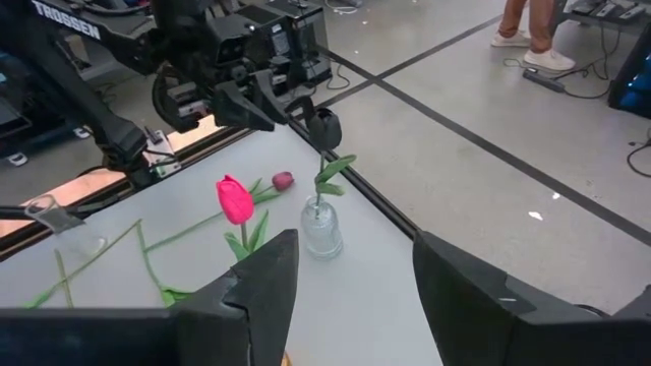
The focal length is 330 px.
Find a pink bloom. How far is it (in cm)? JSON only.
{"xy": [236, 199], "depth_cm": 28.6}
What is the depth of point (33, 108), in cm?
229.5
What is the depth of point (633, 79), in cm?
185.3
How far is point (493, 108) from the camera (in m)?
2.114
